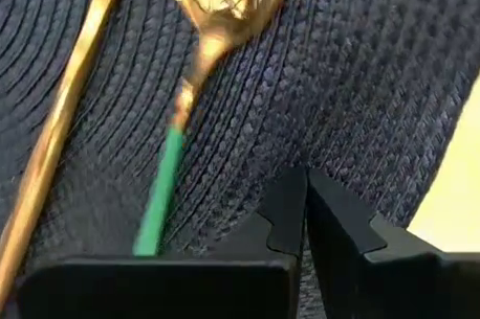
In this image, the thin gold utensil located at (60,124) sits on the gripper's left.
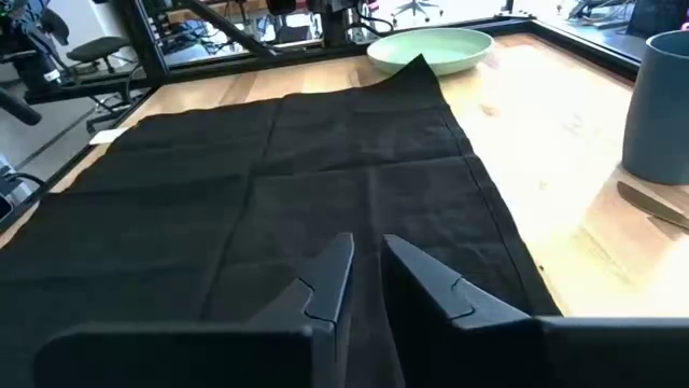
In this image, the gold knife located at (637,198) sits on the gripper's right.
